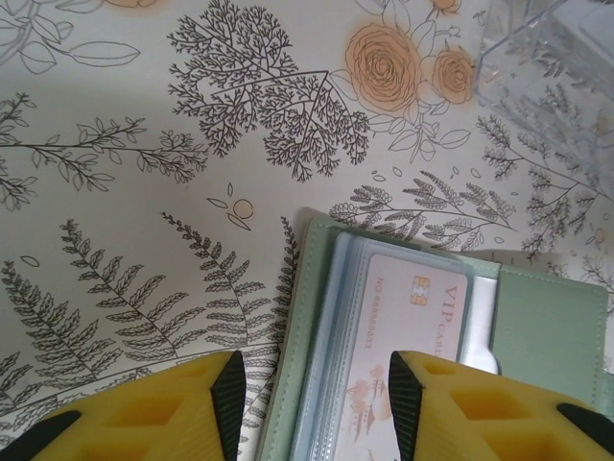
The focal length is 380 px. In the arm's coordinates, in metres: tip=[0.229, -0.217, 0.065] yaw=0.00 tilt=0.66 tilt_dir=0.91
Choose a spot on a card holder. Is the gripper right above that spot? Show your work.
Card holder: pixel (531, 335)
Spot straight below the gripper: (257, 330)
Error right in the image ~ 0.134 m
Error up in the image ~ -0.014 m
Image right, in the arm's axes = (cos(yaw), sin(yaw)) = (cos(0.00), sin(0.00)) = (1.000, 0.000)
Image up, in the arm's axes = (-sin(yaw), cos(yaw)) = (0.000, 1.000)
Move = error right * image right + error up * image up = 0.134 * (1.000, 0.000) + (-0.014) * (0.000, 1.000) = (0.134, -0.014) m
Target = tip + move = (0.229, -0.217) + (0.134, -0.014) = (0.363, -0.231) m
Distance to move = sqrt(0.134**2 + (-0.014)**2) = 0.135 m
Lined up (within 0.02 m)? 0.135 >= 0.02, so no
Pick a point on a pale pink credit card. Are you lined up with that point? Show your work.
Pale pink credit card: pixel (413, 307)
Spot straight below the gripper: (257, 330)
Error right in the image ~ 0.064 m
Error up in the image ~ 0.004 m
Image right, in the arm's axes = (cos(yaw), sin(yaw)) = (cos(0.00), sin(0.00)) = (1.000, 0.000)
Image up, in the arm's axes = (-sin(yaw), cos(yaw)) = (0.000, 1.000)
Move = error right * image right + error up * image up = 0.064 * (1.000, 0.000) + 0.004 * (0.000, 1.000) = (0.064, 0.004) m
Target = tip + move = (0.229, -0.217) + (0.064, 0.004) = (0.293, -0.213) m
Distance to move = sqrt(0.064**2 + 0.004**2) = 0.064 m
Lined up (within 0.02 m)? 0.064 >= 0.02, so no
